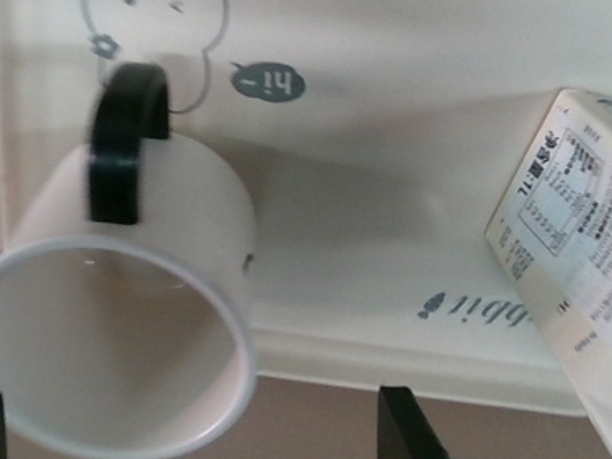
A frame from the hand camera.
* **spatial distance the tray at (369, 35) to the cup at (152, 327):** 0.15 m
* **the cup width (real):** 0.09 m
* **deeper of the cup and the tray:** the cup
